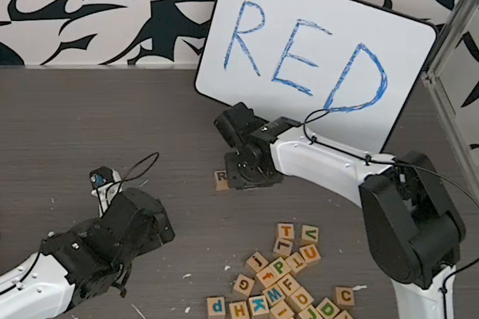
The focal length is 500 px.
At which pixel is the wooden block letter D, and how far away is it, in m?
(327, 308), 0.836 m
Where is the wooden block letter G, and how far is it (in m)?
(242, 286), 0.859 m
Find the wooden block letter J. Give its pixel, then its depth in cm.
(311, 316), 83.1 cm
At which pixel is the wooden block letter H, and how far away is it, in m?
(238, 310), 0.835 m
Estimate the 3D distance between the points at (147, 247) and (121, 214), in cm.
15.0
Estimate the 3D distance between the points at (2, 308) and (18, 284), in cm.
2.8
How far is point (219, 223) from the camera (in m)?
0.97
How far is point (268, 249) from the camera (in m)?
0.93
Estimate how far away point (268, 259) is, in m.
0.90
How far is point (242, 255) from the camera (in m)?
0.93
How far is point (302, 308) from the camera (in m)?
0.84
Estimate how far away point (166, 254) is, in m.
0.93
